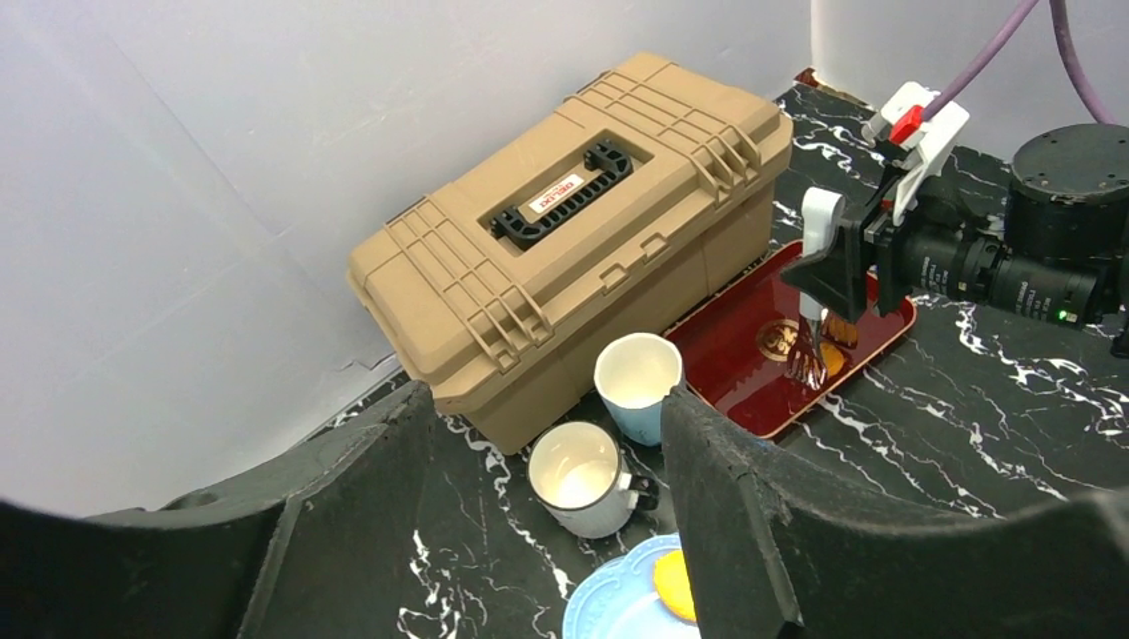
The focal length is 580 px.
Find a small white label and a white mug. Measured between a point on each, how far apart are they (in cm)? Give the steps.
Small white label: at (558, 192), depth ~ 58.2 cm
White mug: at (586, 486), depth ~ 51.2 cm
Gap in the image plane ~ 27.8 cm
Depth gap = 58.2 - 51.2 = 7.0 cm
Straight-line distance = sqrt(gap in the image plane**2 + depth gap**2) = sqrt(27.8**2 + 7.0**2) = 28.7 cm
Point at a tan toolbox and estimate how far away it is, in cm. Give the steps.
Location: (562, 252)
Opposite edges: (409, 372), (754, 95)
Apparent size = sqrt((754 - 409)**2 + (372 - 95)**2) = 442 px
Physical size ~ 42.0 cm
Depth = focal length * physical size / apparent size = 580 * 42.0 / 442 = 55.1 cm
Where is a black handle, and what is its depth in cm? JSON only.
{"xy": [605, 159], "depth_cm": 56.8}
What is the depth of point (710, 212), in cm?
54.6
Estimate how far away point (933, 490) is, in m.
0.51
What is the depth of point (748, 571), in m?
0.08
